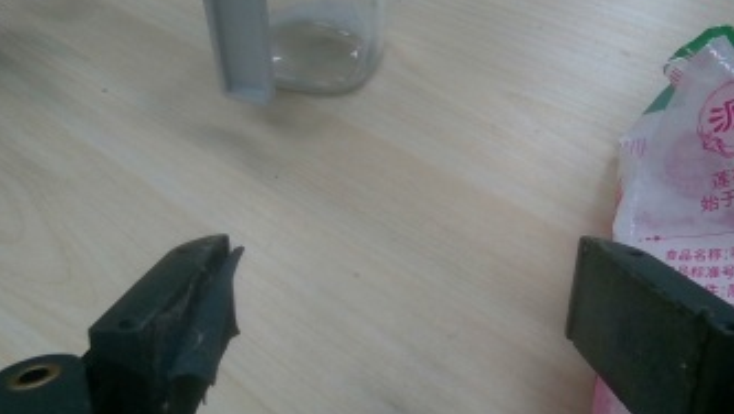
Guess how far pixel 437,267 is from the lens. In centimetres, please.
17.6 centimetres, roughly.
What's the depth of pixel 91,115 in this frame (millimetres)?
Estimated at 222 millimetres.
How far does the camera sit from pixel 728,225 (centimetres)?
Roughly 12.7 centimetres.
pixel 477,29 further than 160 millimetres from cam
Yes.
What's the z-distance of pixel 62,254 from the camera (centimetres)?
It's roughly 17.3 centimetres from the lens.
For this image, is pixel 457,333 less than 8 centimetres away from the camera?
No.
